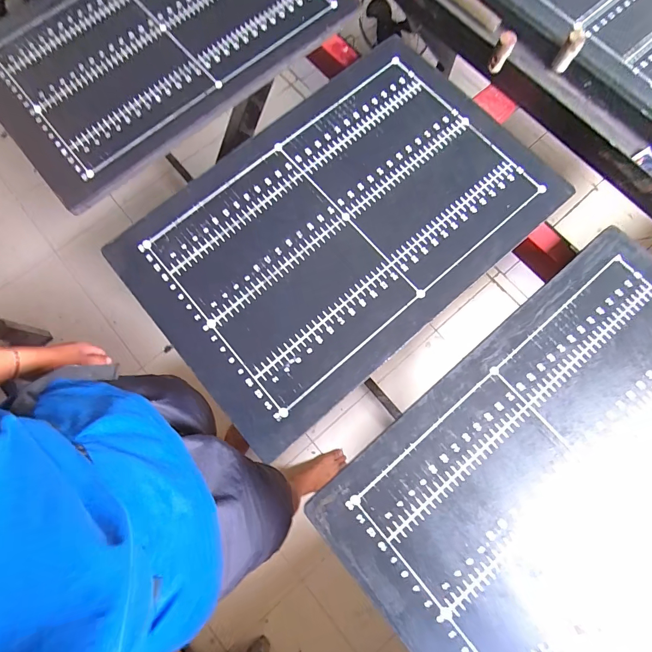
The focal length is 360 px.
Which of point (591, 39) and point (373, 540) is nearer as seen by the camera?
point (373, 540)

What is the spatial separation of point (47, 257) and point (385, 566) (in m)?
1.853

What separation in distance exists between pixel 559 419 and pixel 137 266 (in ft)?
2.044

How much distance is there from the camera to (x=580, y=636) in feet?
1.368

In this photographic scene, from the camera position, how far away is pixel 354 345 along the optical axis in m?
0.497

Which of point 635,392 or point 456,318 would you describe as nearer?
point 635,392

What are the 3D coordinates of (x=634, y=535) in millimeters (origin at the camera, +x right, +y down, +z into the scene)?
(380, 258, 449)

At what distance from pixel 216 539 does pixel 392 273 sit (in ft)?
1.365

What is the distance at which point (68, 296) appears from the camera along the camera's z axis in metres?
1.609

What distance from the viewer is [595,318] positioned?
50.6 centimetres

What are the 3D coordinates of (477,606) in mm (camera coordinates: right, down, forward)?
(177, 329, 427)

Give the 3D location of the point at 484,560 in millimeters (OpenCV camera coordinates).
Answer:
(191, 283, 439)

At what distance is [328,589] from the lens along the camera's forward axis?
1203 millimetres

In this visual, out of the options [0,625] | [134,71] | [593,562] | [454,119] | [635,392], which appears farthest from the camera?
[134,71]

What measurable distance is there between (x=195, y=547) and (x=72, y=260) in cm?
160.7

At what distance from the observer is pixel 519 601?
42.8 cm

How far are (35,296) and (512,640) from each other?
2032 millimetres

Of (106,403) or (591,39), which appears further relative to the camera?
(591,39)

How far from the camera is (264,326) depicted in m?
0.509

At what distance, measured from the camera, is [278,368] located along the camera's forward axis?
495 mm

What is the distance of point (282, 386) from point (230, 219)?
0.263 m

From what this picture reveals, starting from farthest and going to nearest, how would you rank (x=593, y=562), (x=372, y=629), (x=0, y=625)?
(x=372, y=629) > (x=593, y=562) > (x=0, y=625)

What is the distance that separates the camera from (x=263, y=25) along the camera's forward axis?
2.079ft
